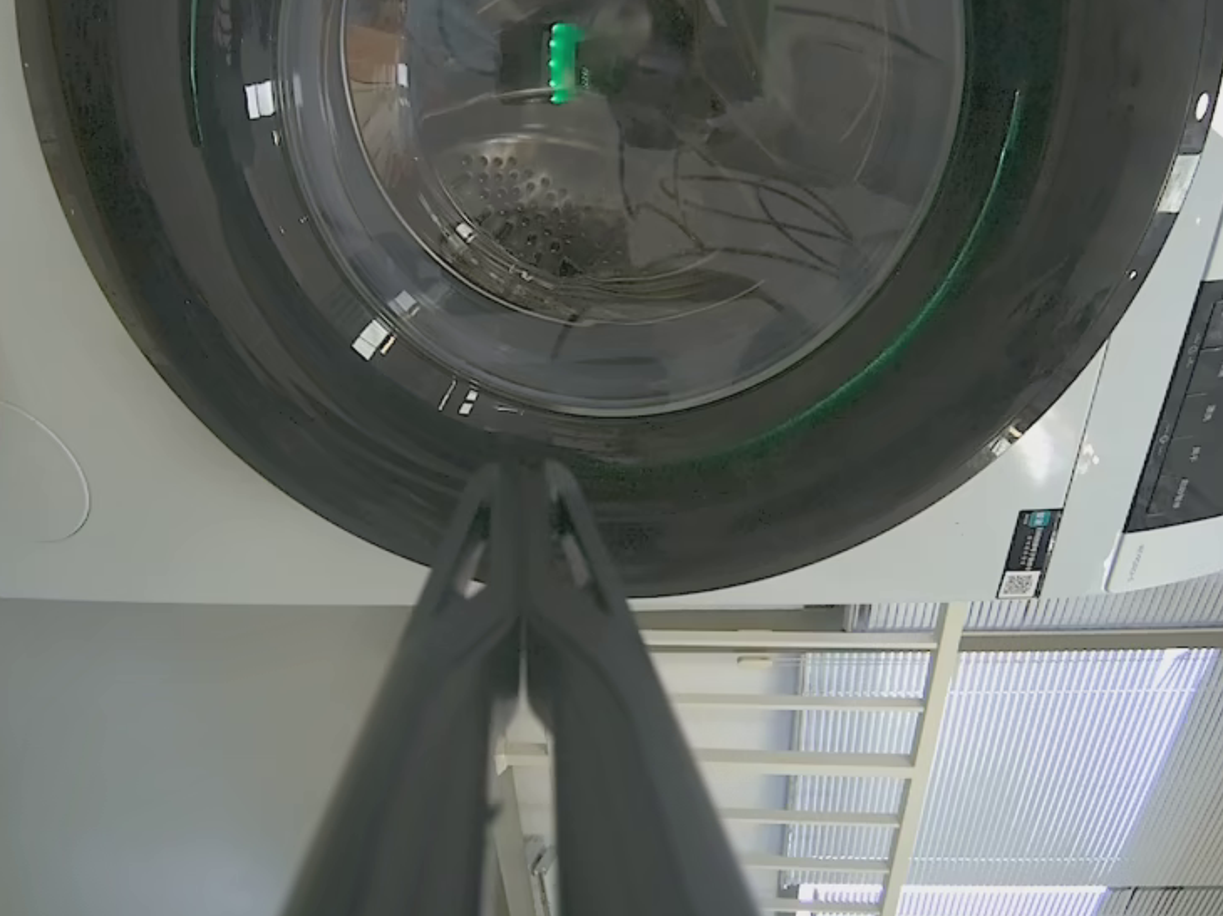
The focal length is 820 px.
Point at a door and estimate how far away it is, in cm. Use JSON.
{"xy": [1083, 312], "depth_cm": 32.1}
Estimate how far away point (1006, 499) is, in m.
0.410
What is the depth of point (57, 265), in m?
0.400
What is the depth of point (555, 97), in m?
0.353
